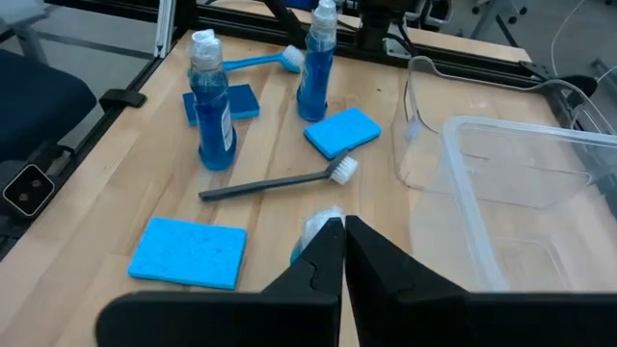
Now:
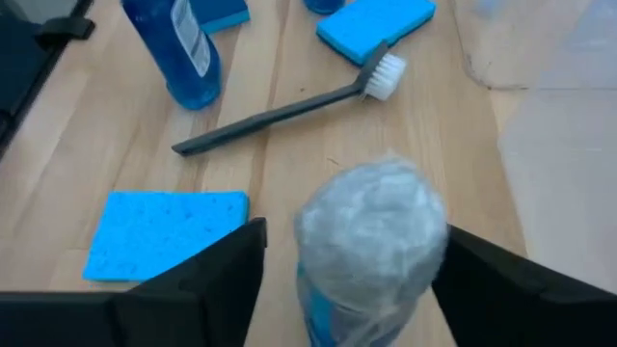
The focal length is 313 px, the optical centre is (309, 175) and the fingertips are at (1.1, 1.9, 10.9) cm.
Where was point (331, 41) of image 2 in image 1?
[312, 141]
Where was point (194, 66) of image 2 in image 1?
[224, 144]
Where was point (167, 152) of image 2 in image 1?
[191, 196]
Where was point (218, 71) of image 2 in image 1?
[235, 148]
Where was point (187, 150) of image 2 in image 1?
[207, 197]
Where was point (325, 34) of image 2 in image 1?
[309, 135]
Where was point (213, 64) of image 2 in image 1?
[233, 142]
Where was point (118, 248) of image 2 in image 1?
[155, 255]
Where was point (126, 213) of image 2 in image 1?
[162, 232]
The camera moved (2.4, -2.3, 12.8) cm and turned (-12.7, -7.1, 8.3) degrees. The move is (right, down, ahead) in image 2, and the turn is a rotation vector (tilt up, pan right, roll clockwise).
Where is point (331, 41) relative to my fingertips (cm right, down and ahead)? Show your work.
In image 1: (312, 141)
Lens distortion: small
Without the rotation = (312, 141) rotated by (12.7, 7.1, -8.3) degrees = (342, 64)
Parallax in y = 64 − 41 = 23 px
Pixels from centre = 64 − 175 = -111 px
Depth = (focal length × move down − pixels from centre × move ahead) ÷ parallax = (313 × (-2.3) − (-111) × 12.8) ÷ 23 = (-719.9 − (-1420.8)) ÷ 23 = 700.9 ÷ 23 = 30.5 cm
Right of the camera = (x − centre x) × depth ÷ focal length = (331 − 309) × 30.5 ÷ 313 = 2.1 cm
Down from the camera = (y − centre y) × depth ÷ focal length = (41 − 175) × 30.5 ÷ 313 = -13.1 cm
Offset = (right, down, depth) − fingertips = (2.1, -13.1, 30.5) − (1.1, 1.9, 10.9) = (1.0, -15.0, 19.6) cm
If I closed now, would that point be between the fingertips? no
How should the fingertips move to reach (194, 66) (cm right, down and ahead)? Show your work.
In image 1: (224, 144)
Lens distortion: small
Without the rotation = (224, 144) rotated by (12.7, 7.1, -8.3) degrees = (253, 83)
Parallax in x = 253 − 194 = 59 px
Pixels from centre = 253 − 309 = -56 px
Depth = (focal length × move right − pixels from centre × move ahead) ÷ parallax = (313 × 2.4 − (-56) × 12.8) ÷ 59 = (751.2 − (-716.8)) ÷ 59 = 1468 ÷ 59 = 24.9 cm
Right of the camera ≈ -9.3 cm
Down from the camera ≈ -8.7 cm
Offset = (right, down, depth) − fingertips = (-9.3, -8.7, 24.9) − (1.1, 1.9, 10.9) = (-10.4, -10.6, 14.0) cm
If I closed now, would that point be between the fingertips? no
